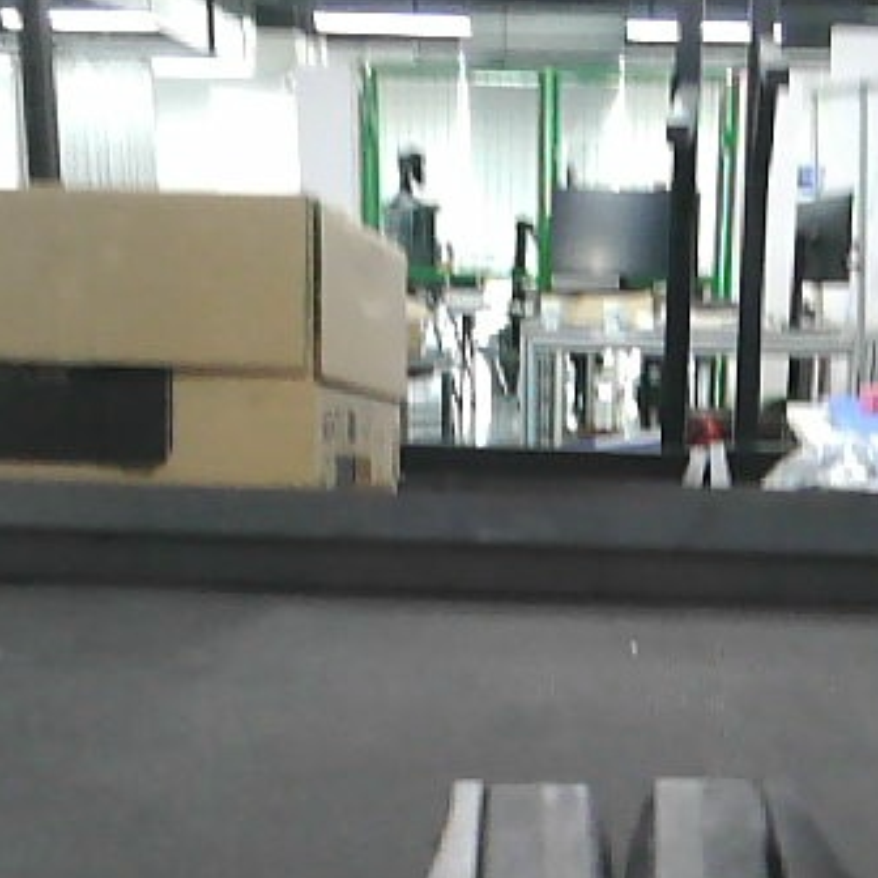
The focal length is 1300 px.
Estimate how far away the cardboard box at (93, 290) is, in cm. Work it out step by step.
Physical span ≈ 12.5 cm
Opposite edges: (88, 364), (100, 192)
Span in the image = √((100 - 88)² + (364 - 192)²) = 172 px
Depth = focal length × physical span / span in the image = 1300 × 12.5 / 172 = 94.5 cm
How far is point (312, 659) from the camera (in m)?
0.799
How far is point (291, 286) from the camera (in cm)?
94.6
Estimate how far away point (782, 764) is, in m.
0.642
